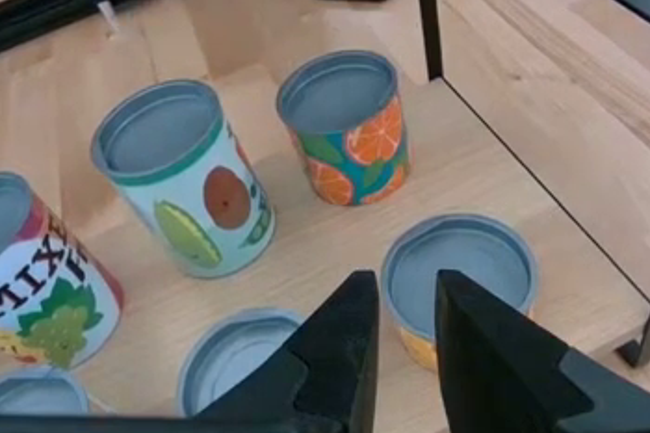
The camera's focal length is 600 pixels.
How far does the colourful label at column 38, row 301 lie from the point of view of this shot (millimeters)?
Around 268 millimeters.

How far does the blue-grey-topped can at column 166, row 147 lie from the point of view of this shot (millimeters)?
Around 279 millimeters.

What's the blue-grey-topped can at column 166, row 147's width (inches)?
Around 2 inches.

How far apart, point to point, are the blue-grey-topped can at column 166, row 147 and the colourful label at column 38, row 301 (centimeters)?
Around 9 centimeters.

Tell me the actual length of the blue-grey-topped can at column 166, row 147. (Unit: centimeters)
Around 10 centimeters.

